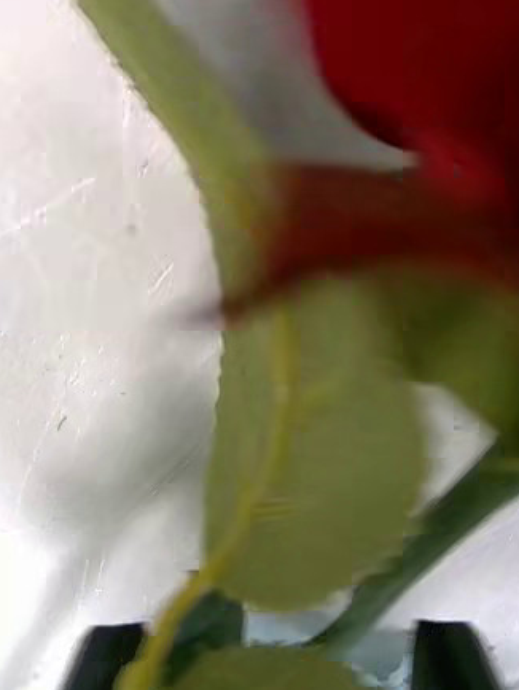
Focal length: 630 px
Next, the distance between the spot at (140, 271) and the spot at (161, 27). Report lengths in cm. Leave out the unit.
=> 3.0
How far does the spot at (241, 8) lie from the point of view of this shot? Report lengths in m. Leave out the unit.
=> 0.066
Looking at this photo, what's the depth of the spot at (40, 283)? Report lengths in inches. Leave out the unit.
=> 3.2
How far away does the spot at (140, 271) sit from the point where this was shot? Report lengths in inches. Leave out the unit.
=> 3.2
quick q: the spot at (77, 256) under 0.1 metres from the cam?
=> yes
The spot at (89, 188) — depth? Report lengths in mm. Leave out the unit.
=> 75
